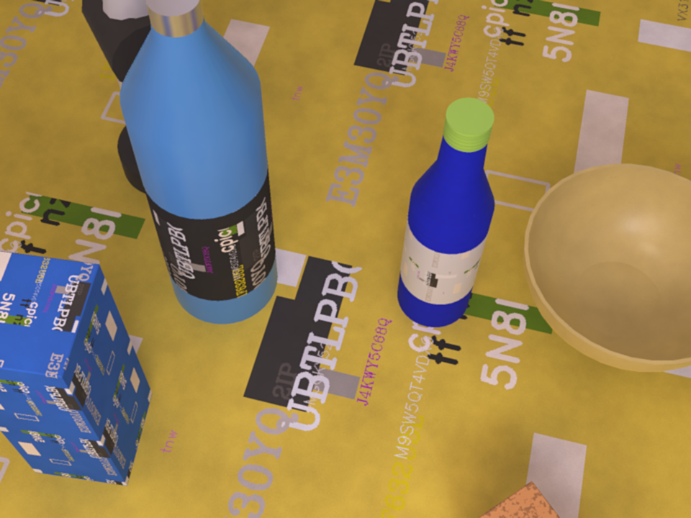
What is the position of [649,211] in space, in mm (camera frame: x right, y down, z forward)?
(257, -40, 780)

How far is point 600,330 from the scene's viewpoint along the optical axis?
0.752m

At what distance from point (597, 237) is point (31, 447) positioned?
1.580 ft

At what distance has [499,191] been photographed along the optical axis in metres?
0.828

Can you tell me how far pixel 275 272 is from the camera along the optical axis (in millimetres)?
754

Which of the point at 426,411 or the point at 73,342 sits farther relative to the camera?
the point at 426,411

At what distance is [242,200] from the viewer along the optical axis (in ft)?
2.035

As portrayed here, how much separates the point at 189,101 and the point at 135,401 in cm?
24.5

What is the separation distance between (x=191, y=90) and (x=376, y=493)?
32.9 cm

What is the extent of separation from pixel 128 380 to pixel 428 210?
0.241 m

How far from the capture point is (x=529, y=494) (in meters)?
0.616

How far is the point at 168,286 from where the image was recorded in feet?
2.529

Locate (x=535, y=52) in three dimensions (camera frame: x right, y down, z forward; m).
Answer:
(0.188, -0.205, 0.915)

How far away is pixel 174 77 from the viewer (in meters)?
0.532

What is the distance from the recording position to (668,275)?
77.7 centimetres

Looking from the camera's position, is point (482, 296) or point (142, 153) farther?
point (482, 296)

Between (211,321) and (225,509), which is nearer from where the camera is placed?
(225,509)
